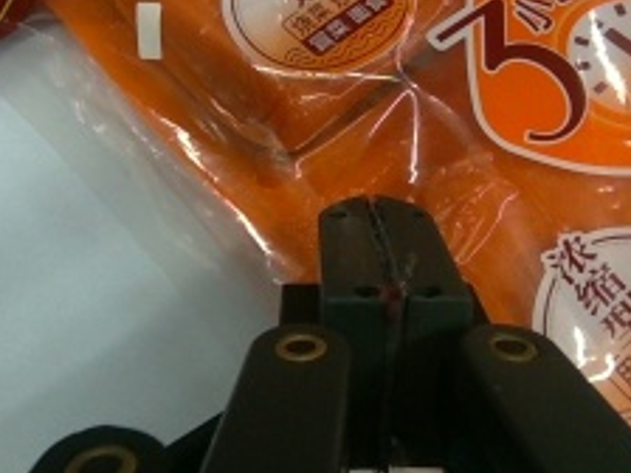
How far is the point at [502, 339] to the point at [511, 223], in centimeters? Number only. 4.2
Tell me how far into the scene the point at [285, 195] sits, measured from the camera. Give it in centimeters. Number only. 10.7
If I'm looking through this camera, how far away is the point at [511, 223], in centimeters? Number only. 11.0
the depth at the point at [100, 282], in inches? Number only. 4.6
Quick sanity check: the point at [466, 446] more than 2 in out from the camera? Yes.
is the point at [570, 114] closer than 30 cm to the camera Yes.
